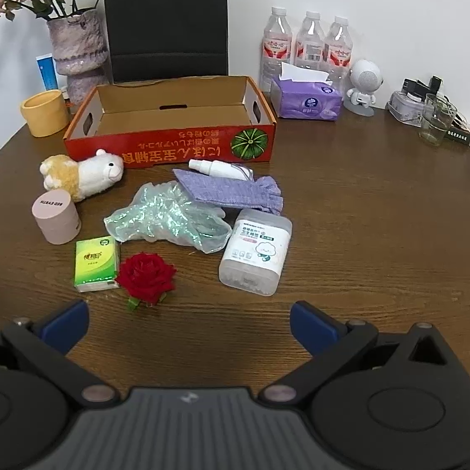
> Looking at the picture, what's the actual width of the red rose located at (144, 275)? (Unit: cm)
5.4 centimeters.
